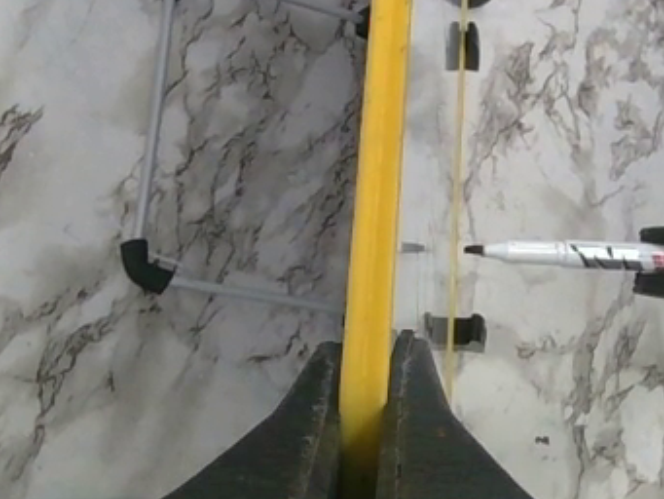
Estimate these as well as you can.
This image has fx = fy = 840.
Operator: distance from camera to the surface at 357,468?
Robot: about 8.9cm
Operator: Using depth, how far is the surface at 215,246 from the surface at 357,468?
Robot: about 28.9cm
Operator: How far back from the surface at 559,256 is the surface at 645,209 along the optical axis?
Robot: about 24.2cm
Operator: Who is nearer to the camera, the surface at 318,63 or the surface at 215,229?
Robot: the surface at 215,229
